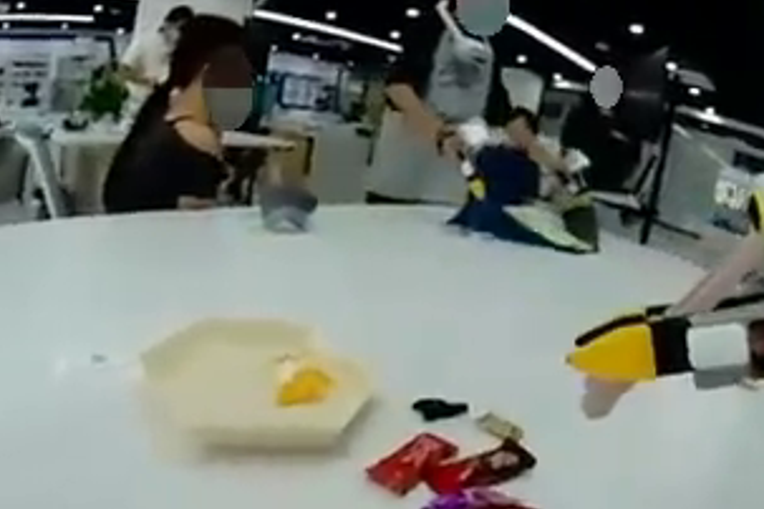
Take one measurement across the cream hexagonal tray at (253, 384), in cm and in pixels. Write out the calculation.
True span ≈ 20.1 cm
Edge pixels: (142, 385), (369, 385)
Apparent span = 369 − 142 = 227 px
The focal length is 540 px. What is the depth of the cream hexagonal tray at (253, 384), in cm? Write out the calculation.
Depth = focal length × true span ÷ apparent span = 540 × 20.1 ÷ 227 = 47.8 cm
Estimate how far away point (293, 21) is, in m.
5.08
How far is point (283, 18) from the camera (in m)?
5.12
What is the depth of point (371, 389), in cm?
46.7
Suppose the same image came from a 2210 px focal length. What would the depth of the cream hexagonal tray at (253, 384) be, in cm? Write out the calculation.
Depth = focal length × true span ÷ apparent span = 2210 × 20.1 ÷ 227 = 195.7 cm
